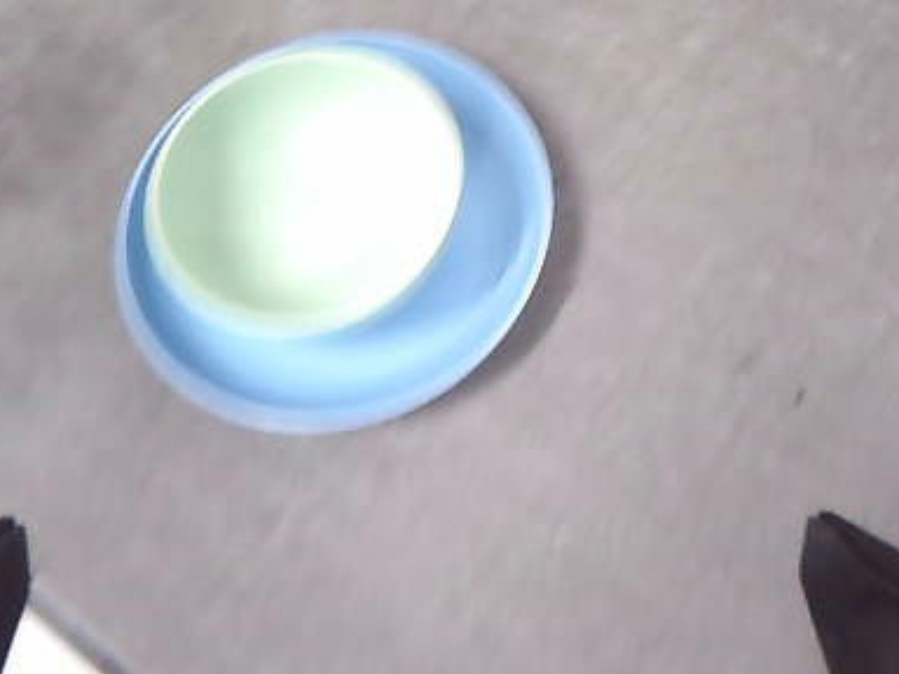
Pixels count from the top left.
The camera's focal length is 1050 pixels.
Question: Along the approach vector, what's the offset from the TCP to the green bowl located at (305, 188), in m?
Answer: roughly 0.374 m

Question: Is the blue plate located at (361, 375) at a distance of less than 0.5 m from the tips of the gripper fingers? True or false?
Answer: true

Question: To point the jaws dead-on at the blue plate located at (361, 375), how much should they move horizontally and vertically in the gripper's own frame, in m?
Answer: 0.023 m to the left, then 0.126 m down

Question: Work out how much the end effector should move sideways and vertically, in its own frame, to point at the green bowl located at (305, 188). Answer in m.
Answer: 0.051 m to the left, then 0.059 m down

